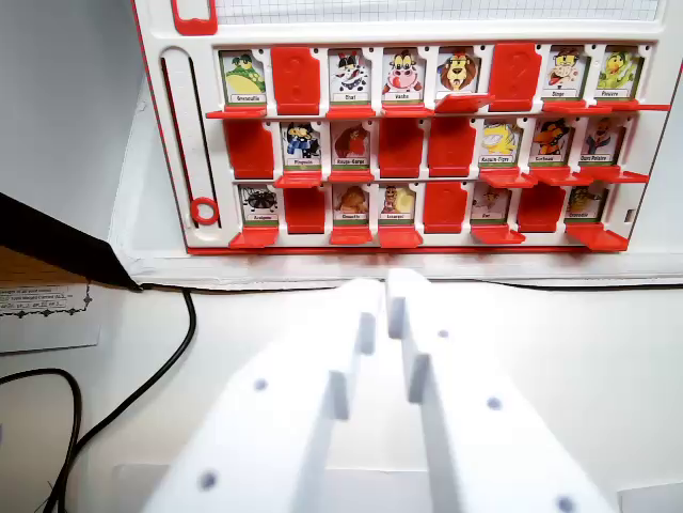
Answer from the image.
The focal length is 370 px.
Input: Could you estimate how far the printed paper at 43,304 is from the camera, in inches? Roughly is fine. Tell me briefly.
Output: The camera is separated from the printed paper at 43,304 by 11 in.
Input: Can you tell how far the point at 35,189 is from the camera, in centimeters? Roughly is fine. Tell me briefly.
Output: In this image, the depth of the point at 35,189 is roughly 20 cm.
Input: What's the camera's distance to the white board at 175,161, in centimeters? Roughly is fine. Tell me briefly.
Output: The white board at 175,161 appears at a camera distance of 24 cm.
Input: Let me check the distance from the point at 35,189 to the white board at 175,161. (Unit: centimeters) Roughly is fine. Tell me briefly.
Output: The estimated distance from the white board at 175,161 to the point at 35,189 is 7 cm.
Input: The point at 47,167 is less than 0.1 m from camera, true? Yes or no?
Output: no
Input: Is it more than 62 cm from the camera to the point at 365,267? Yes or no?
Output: no
